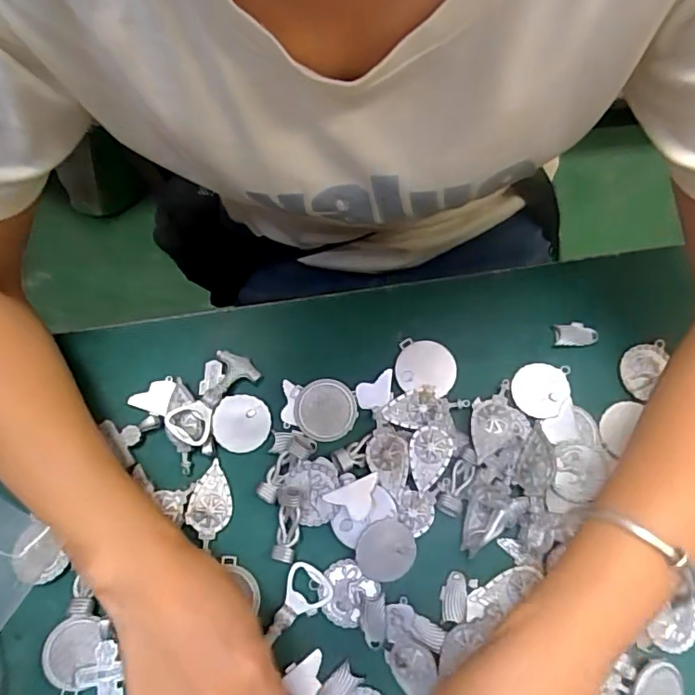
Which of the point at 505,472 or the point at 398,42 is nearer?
the point at 398,42

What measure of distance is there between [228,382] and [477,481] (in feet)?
0.574

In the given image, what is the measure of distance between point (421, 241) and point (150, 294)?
951mm

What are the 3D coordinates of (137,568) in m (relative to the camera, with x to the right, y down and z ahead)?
(-0.105, 0.111, 0.268)

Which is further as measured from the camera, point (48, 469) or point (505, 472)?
point (505, 472)

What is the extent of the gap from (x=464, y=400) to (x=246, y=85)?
0.227 meters

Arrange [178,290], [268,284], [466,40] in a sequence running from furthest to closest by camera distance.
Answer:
[178,290] > [268,284] > [466,40]

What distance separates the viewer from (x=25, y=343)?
0.302 metres

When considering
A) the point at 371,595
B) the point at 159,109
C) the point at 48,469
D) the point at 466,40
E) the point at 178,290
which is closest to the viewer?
the point at 466,40

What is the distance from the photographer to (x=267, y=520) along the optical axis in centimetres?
34.1

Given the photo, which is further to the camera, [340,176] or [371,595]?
[371,595]

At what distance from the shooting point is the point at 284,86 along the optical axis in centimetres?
24.2

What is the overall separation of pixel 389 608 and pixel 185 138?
0.287 metres

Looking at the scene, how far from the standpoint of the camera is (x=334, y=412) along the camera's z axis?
1.161ft

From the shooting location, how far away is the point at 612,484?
0.251 m

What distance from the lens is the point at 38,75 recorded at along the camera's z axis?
0.242m

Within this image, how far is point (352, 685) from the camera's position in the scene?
310 millimetres

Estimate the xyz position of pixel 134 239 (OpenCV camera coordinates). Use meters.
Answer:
(-0.496, -0.252, 1.242)

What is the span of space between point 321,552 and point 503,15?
11.66 inches

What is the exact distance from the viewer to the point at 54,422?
291mm

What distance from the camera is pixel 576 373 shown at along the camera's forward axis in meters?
0.359

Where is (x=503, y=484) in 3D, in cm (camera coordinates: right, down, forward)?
(9.8, 8.6, 33.6)

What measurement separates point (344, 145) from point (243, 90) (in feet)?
0.175
